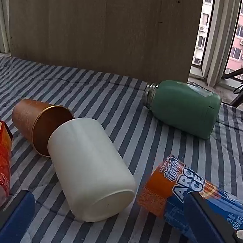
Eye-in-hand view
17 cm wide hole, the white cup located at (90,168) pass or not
yes
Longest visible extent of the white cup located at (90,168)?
11.4 cm
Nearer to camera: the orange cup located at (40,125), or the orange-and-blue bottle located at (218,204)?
the orange-and-blue bottle
